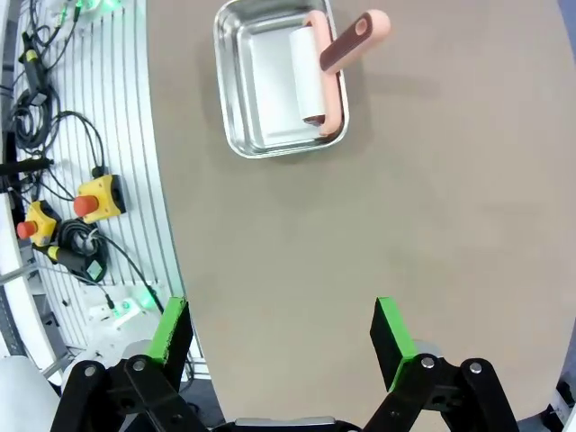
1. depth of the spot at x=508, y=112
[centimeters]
~32.4 cm
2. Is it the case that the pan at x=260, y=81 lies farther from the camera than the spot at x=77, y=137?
no
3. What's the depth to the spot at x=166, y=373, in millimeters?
~97 mm
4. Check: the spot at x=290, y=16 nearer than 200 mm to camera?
no
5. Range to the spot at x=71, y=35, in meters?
~0.498 m
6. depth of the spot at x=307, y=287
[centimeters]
~41.1 cm
